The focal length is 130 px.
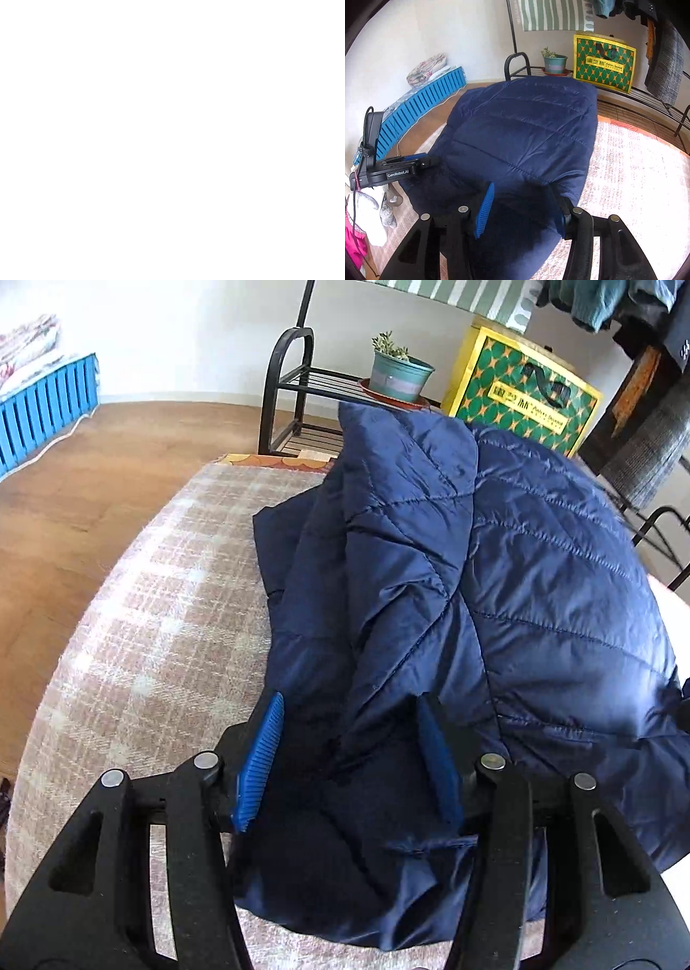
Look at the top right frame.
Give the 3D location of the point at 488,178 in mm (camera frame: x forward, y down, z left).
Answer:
(137, 32, 32)

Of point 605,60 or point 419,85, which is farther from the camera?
point 419,85

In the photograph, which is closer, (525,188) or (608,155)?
(525,188)

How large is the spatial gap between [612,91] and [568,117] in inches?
24.41

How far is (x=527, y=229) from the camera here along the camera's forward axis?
0.097m

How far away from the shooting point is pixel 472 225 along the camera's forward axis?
0.201ft

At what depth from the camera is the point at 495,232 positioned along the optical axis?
100 millimetres

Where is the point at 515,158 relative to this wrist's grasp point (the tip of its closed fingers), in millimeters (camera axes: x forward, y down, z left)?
(12, -26, 4)

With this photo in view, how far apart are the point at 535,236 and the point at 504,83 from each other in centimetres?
28.2

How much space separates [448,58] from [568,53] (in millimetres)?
1683

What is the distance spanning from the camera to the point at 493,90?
25.8cm

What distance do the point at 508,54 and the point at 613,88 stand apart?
1080 mm

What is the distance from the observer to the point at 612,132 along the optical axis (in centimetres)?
21.5

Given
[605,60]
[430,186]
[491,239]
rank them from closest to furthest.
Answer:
[491,239] → [430,186] → [605,60]

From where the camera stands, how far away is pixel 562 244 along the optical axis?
117 millimetres

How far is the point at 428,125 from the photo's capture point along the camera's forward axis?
1.028 metres

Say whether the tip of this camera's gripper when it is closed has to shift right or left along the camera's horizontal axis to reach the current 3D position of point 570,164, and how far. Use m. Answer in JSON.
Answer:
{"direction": "right", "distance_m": 0.053}

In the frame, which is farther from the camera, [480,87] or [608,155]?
[480,87]

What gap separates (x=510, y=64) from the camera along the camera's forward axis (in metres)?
1.203

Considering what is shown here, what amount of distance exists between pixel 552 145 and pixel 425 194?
184mm

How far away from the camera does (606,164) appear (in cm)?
17.4

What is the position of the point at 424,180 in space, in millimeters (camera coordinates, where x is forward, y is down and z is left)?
(160, 48, 144)

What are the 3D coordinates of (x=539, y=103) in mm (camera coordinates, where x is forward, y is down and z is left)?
(197, -73, -33)

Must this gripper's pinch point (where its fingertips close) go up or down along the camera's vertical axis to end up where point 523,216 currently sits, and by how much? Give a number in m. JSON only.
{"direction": "down", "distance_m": 0.024}

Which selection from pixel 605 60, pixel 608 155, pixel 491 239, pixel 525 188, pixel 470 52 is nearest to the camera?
pixel 491 239

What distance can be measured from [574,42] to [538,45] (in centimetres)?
58.2

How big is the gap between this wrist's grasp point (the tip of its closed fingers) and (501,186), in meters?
0.018
